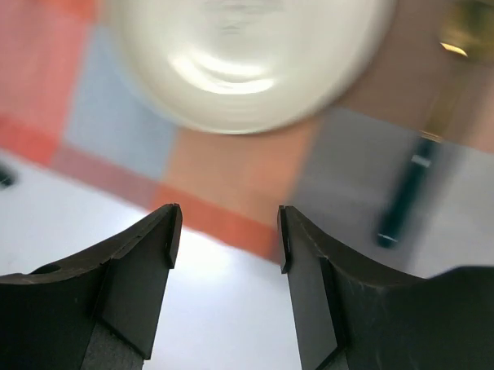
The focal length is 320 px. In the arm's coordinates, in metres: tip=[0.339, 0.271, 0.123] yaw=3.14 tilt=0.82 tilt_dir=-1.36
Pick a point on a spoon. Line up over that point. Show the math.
Spoon: at (467, 28)
Spot straight below the gripper: (262, 187)
Offset right in the image ~ 0.138 m
Offset up in the image ~ 0.110 m
Image right, in the arm's axes = (cos(yaw), sin(yaw)) = (cos(3.14), sin(3.14)) = (-1.000, 0.002)
Image up, in the arm's axes = (-sin(yaw), cos(yaw)) = (-0.002, -1.000)
Move = offset right * image right + offset up * image up = 0.138 * (-1.000, 0.002) + 0.110 * (-0.002, -1.000) = (-0.138, -0.110) m
Target = tip + move = (0.339, 0.271) + (-0.138, -0.110) = (0.201, 0.161) m
Distance to move = sqrt((-0.138)**2 + (-0.110)**2) = 0.176 m
Lined up already (within 0.02 m)? 0.176 >= 0.02, so no
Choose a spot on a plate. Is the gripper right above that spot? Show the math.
Plate: at (230, 55)
Spot straight below the gripper: (262, 187)
Offset right in the image ~ -0.025 m
Offset up in the image ~ 0.101 m
Image right, in the arm's axes = (cos(yaw), sin(yaw)) = (cos(3.14), sin(3.14)) = (-1.000, 0.002)
Image up, in the arm's axes = (-sin(yaw), cos(yaw)) = (-0.002, -1.000)
Move = offset right * image right + offset up * image up = -0.025 * (-1.000, 0.002) + 0.101 * (-0.002, -1.000) = (0.025, -0.101) m
Target = tip + move = (0.339, 0.271) + (0.025, -0.101) = (0.364, 0.170) m
Distance to move = sqrt(0.025**2 + (-0.101)**2) = 0.104 m
Lined up (within 0.02 m)? 0.104 >= 0.02, so no
